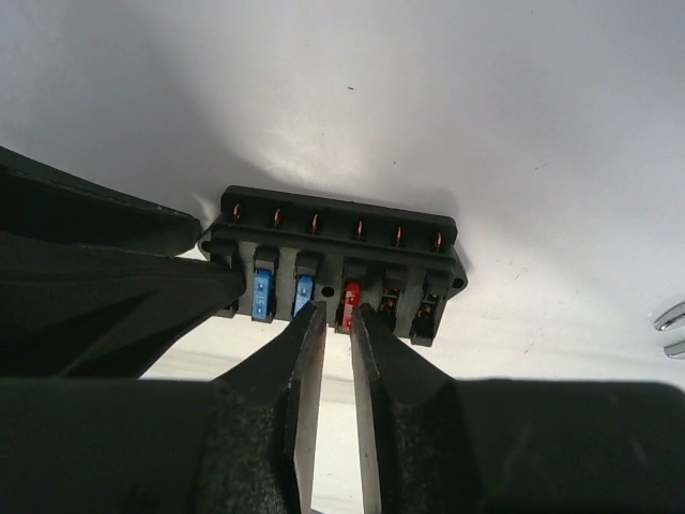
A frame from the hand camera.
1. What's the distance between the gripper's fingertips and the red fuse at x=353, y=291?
About 1 cm straight-line.
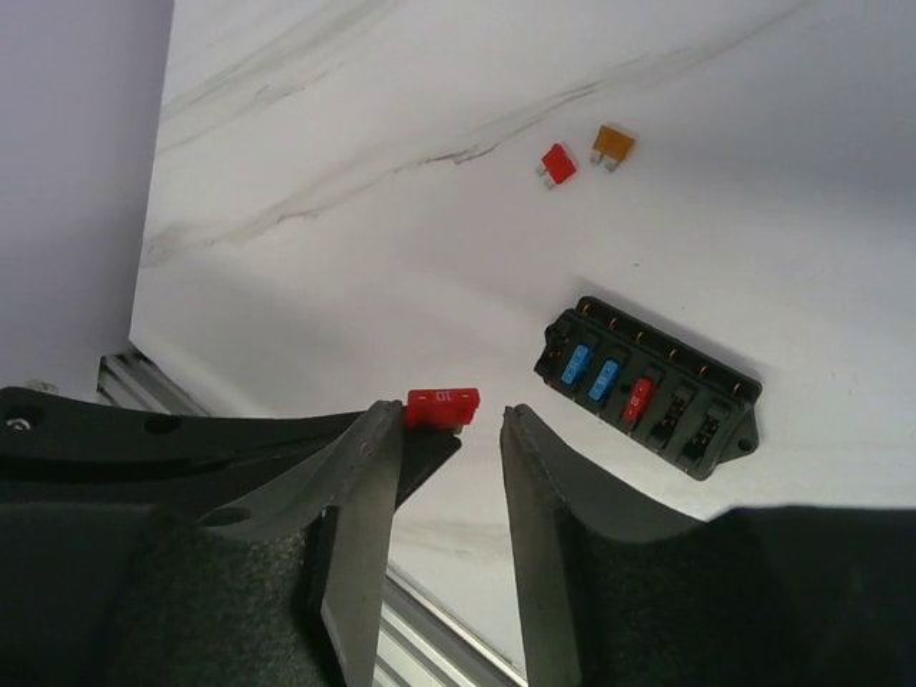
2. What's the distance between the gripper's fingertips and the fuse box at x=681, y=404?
About 14 cm straight-line.
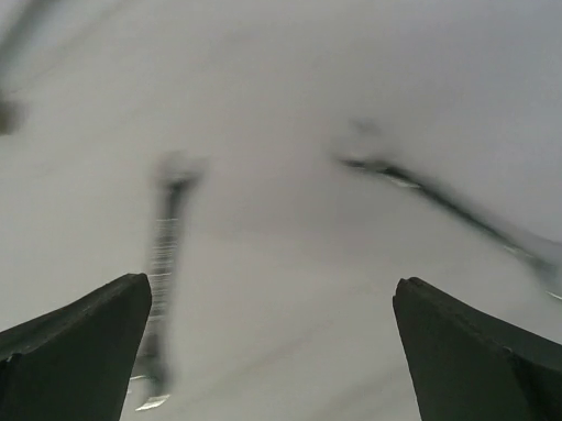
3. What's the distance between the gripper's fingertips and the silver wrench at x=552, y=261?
About 19 cm straight-line.
